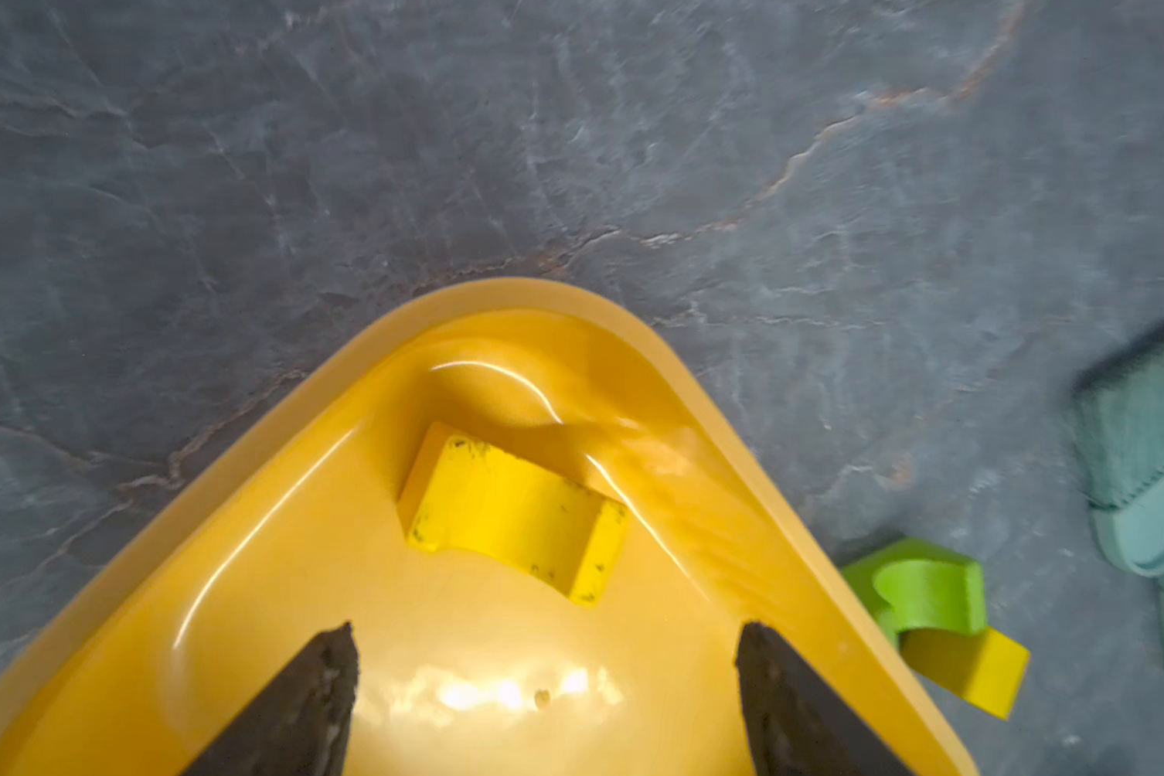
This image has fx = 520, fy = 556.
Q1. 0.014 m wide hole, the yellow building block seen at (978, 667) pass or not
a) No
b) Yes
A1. a) No

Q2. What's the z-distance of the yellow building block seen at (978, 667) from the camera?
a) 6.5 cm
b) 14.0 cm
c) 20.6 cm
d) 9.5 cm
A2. c) 20.6 cm

